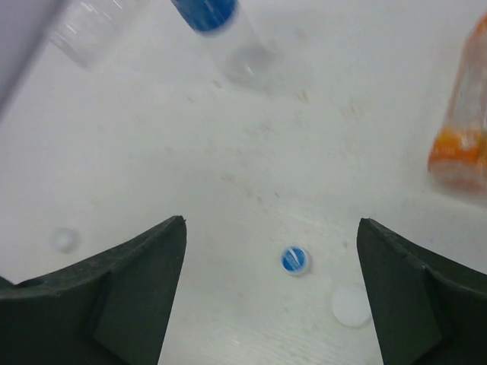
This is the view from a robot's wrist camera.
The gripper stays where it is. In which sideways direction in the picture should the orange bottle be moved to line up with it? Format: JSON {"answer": "left"}
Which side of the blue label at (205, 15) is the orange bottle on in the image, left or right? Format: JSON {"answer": "right"}
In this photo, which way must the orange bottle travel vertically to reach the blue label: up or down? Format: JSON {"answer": "up"}
